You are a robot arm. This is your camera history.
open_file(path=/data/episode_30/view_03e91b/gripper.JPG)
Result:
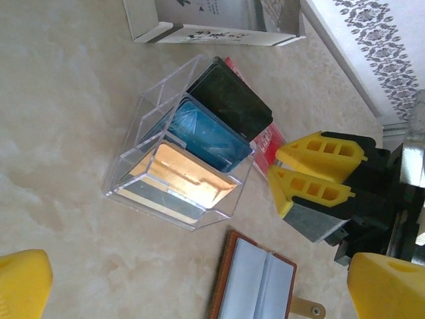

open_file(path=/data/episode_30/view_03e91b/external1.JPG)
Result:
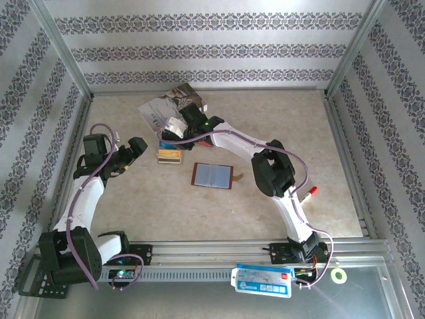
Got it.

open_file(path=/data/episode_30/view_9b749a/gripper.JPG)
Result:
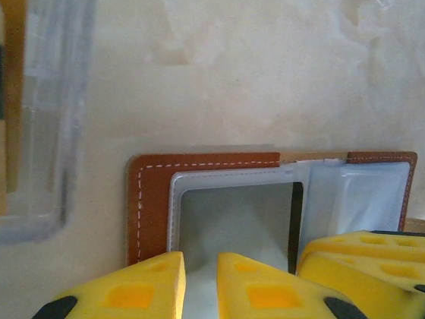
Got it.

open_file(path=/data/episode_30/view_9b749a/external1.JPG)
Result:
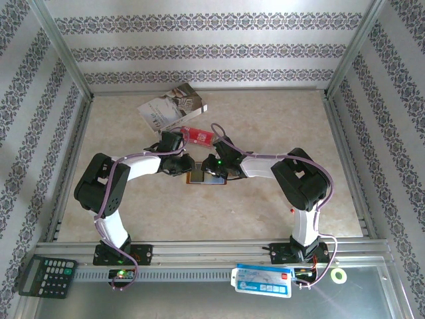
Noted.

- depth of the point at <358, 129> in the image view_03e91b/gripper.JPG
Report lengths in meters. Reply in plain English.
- Estimated at 0.700 m.
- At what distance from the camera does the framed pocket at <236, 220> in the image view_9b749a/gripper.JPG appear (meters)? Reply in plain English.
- That's 0.105 m.
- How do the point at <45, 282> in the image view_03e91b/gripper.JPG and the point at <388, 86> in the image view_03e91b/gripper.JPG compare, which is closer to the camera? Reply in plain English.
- The point at <45, 282> in the image view_03e91b/gripper.JPG.
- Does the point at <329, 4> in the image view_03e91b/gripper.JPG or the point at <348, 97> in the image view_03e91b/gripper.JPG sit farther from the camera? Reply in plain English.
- That would be the point at <348, 97> in the image view_03e91b/gripper.JPG.
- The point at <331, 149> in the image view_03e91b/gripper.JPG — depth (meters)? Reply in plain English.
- Its depth is about 0.234 m.
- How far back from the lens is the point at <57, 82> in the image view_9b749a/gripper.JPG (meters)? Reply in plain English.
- Roughly 0.071 m from the viewpoint.
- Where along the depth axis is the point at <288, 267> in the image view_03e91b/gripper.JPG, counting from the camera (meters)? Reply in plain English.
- Roughly 0.410 m.
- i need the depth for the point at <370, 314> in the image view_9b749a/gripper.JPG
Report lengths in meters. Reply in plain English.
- Somewhere near 0.090 m.
